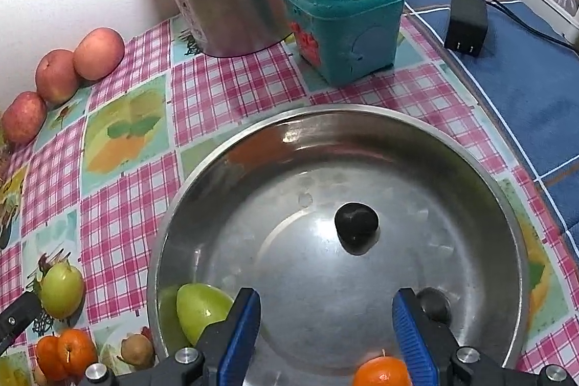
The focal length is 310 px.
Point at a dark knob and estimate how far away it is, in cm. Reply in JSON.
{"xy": [356, 224], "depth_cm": 19.3}
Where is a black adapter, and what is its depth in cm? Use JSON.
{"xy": [466, 22], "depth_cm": 22.8}
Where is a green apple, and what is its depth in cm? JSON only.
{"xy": [203, 310], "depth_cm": 16.8}
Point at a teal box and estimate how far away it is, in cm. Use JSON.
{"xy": [346, 27], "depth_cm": 19.4}
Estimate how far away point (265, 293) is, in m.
0.202
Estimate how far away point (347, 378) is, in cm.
17.8
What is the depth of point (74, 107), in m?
0.304
